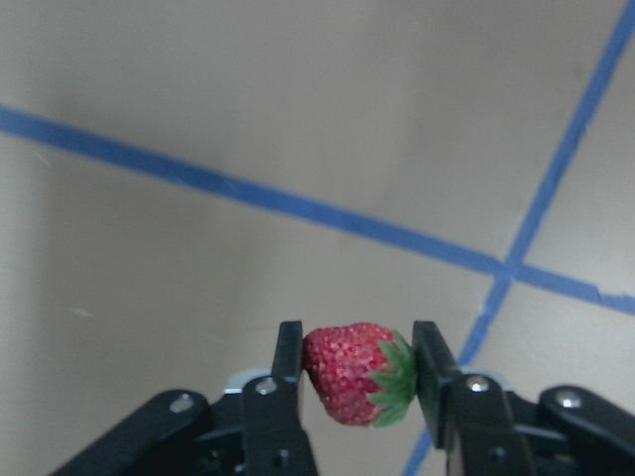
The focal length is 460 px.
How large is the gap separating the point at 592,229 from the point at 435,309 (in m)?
0.090

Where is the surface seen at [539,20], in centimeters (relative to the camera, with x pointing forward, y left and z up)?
(19.8, -9.1, 9.3)

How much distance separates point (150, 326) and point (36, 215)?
0.226 feet

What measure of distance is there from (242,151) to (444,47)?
0.096m

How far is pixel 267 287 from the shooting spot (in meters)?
0.220

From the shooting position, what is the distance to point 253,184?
20.2 centimetres

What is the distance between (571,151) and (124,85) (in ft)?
0.655

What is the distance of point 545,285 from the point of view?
0.796 ft

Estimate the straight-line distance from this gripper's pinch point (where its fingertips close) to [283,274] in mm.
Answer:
70

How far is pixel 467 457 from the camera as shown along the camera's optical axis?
0.263 feet

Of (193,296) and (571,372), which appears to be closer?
(193,296)

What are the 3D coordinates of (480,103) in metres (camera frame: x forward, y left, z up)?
(0.206, -0.069, 0.059)

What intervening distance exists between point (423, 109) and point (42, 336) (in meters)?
0.201

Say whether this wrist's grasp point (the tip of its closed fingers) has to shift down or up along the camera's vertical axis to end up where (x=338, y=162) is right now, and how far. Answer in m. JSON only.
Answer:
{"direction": "up", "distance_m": 0.071}

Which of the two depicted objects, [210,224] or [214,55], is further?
[210,224]

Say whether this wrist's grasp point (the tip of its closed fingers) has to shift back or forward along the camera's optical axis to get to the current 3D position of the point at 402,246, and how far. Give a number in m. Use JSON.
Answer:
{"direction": "forward", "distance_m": 0.063}

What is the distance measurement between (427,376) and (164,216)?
130 mm

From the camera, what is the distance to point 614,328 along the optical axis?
0.261 meters

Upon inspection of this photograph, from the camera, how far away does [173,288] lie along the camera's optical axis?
21.3 cm

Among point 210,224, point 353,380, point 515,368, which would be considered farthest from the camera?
point 515,368

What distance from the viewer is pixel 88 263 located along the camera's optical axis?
8.02 inches

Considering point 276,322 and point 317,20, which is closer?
point 317,20

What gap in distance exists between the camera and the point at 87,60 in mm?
177

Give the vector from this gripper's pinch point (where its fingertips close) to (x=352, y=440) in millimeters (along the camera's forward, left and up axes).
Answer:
(99, -4, -75)

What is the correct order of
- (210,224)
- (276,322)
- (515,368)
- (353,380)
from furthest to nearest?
(515,368) > (276,322) > (210,224) > (353,380)

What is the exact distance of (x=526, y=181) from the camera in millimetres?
221

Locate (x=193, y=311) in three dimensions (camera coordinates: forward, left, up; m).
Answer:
(0.219, 0.062, -0.036)
